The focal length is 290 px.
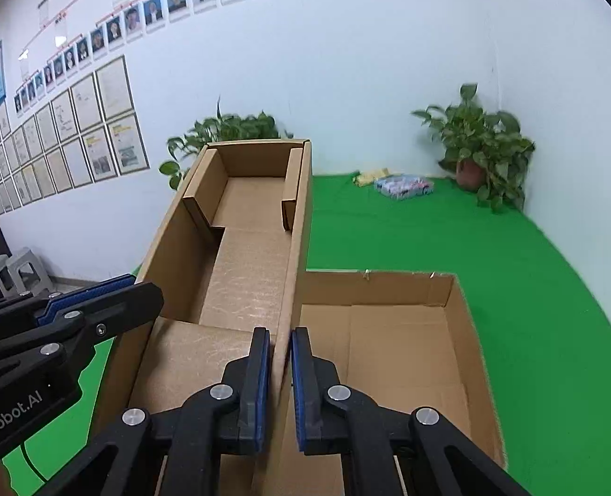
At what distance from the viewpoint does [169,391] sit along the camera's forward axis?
4.66 inches

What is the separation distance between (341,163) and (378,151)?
16.3cm

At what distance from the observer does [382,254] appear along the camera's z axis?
2.261 feet

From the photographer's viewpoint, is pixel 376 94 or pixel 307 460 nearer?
pixel 307 460

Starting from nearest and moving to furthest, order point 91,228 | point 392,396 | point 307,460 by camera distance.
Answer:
point 307,460, point 392,396, point 91,228

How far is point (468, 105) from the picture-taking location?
0.860 m

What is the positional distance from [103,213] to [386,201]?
169.1 cm

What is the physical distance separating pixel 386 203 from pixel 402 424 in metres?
0.916

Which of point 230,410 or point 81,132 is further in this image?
point 81,132

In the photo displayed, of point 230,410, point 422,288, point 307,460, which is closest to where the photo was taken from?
point 230,410

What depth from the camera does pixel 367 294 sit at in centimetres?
50.3

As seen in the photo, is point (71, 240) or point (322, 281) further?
point (71, 240)

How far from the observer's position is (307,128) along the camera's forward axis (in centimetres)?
112.5

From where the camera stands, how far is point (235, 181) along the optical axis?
0.213 m

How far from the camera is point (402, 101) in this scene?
3.282ft

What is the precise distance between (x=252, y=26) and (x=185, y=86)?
403 millimetres

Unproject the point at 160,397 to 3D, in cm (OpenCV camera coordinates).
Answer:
(-7.1, 7.4, 11.6)

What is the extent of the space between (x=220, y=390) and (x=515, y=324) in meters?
0.582

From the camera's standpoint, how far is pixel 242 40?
937 millimetres

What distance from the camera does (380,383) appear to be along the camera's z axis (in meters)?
0.383

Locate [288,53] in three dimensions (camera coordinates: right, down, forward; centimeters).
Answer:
(-4.9, -76.9, 95.7)

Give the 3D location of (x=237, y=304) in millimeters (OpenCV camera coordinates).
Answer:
(-38, 32, 157)

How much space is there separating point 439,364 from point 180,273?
0.402 meters
